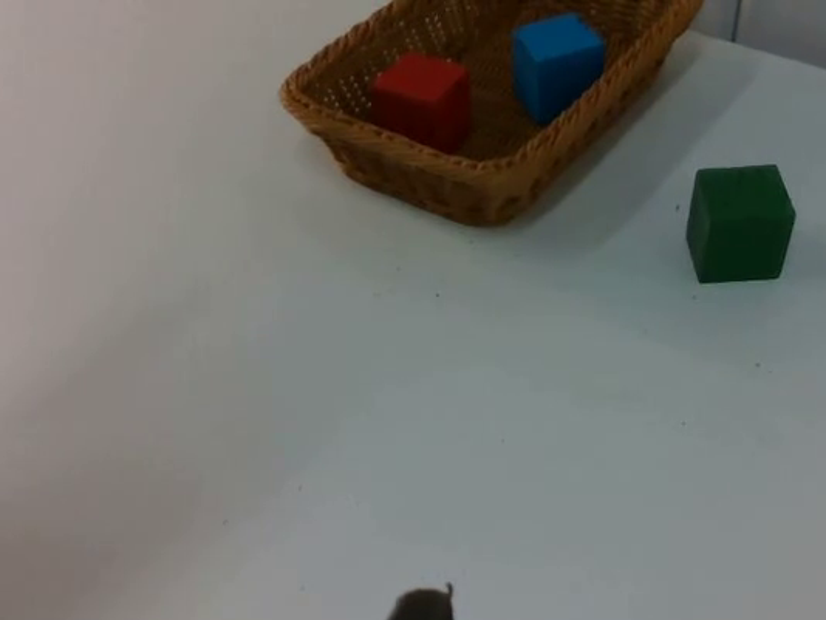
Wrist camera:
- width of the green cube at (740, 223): 6.3 cm
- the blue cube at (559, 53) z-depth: 64.1 cm
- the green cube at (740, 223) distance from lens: 54.2 cm
